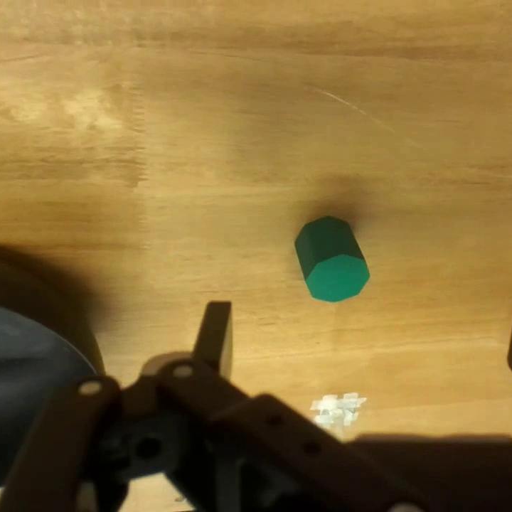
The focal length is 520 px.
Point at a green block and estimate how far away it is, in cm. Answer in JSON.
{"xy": [331, 258], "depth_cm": 29.9}
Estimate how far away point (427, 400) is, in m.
0.476
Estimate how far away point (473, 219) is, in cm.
35.0
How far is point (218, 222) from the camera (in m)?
0.318
